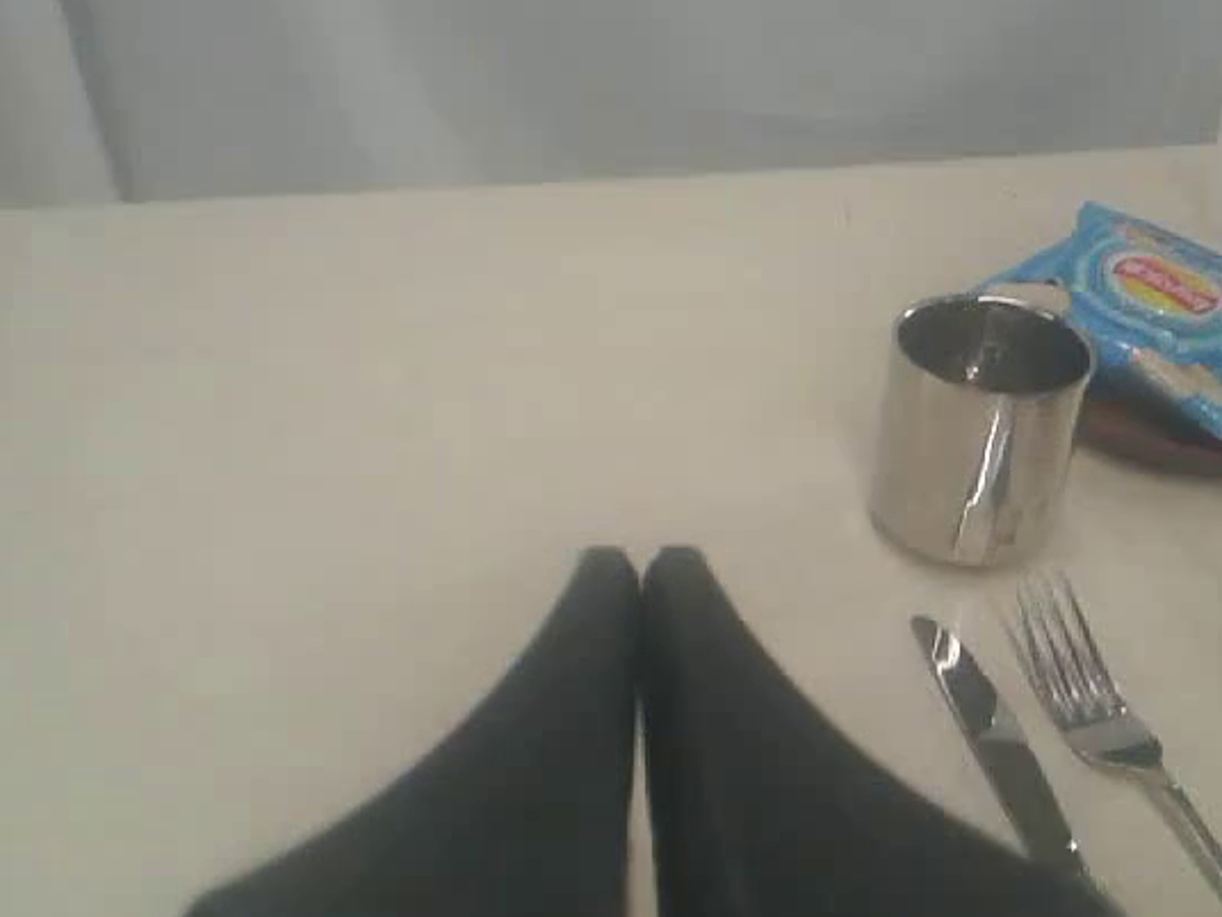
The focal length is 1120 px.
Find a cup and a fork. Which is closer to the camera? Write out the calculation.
Cup: pixel (988, 368), depth ≈ 41.3 cm
Fork: pixel (1054, 642), depth ≈ 36.9 cm
Comparison: 36.9 < 41.3
Answer: fork
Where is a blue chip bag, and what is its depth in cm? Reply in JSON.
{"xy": [1191, 327], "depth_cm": 47.5}
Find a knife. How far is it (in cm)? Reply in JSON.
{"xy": [995, 733], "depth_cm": 33.9}
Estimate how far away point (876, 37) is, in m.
0.966
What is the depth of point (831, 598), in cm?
38.5
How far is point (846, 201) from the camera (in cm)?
66.8
